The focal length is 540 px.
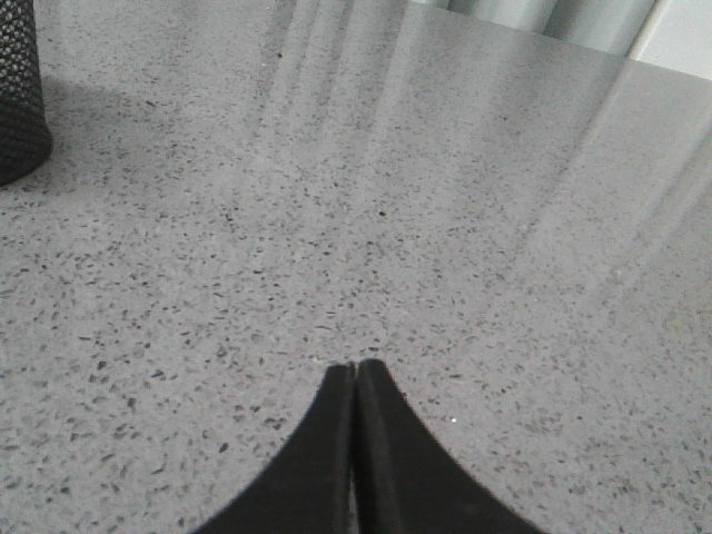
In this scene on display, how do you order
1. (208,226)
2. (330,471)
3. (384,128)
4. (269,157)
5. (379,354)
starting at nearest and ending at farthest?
1. (330,471)
2. (379,354)
3. (208,226)
4. (269,157)
5. (384,128)

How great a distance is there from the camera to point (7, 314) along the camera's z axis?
156mm

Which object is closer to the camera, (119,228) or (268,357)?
(268,357)

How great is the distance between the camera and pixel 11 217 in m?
0.19

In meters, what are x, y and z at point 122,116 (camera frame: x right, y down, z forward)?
(-0.111, -0.065, 0.257)

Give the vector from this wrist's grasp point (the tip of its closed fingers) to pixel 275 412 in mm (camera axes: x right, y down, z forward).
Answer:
(-25, 12, 36)

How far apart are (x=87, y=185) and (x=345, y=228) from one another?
101 millimetres

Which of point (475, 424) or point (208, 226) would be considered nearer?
point (475, 424)

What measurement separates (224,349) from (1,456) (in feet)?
0.20

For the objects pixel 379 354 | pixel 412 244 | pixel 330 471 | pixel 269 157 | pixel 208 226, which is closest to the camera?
pixel 330 471

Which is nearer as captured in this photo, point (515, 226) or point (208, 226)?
point (208, 226)

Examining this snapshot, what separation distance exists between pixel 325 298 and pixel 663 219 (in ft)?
0.73

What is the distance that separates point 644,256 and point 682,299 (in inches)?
1.22

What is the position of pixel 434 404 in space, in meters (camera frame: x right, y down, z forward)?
(0.023, 0.046, 0.169)

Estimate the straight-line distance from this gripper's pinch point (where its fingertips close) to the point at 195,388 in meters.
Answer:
0.06

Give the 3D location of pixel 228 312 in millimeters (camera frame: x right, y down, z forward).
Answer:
(-43, 19, 178)

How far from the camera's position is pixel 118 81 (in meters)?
0.28

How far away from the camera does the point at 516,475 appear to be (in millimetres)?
156

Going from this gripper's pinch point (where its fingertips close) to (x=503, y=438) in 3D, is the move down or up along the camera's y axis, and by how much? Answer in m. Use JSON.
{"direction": "down", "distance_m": 0.023}

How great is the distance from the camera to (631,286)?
0.817 ft

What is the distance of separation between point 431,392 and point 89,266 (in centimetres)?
11.7

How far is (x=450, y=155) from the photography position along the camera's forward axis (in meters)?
0.31

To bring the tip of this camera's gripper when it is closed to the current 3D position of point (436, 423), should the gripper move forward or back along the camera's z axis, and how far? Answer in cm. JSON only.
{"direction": "forward", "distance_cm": 4.6}

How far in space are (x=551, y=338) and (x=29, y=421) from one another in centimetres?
16.9

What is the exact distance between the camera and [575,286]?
9.37 inches

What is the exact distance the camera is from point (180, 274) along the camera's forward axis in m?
0.19

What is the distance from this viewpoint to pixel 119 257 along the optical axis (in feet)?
0.61
